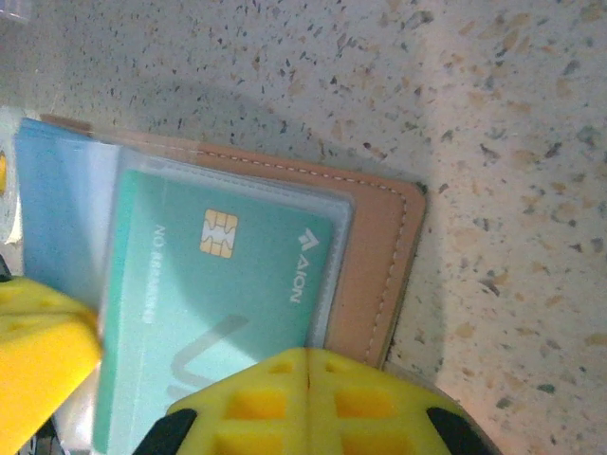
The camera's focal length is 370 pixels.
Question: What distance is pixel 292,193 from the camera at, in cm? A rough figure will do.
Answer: 9 centimetres

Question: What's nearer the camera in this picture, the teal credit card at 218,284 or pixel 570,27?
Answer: pixel 570,27

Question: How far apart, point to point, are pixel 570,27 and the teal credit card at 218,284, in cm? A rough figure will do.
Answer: 9 centimetres

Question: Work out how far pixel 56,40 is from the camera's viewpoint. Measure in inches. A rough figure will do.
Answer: 10 inches

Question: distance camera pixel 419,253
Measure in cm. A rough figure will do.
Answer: 8 centimetres

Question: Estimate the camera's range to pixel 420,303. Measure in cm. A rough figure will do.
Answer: 8 centimetres

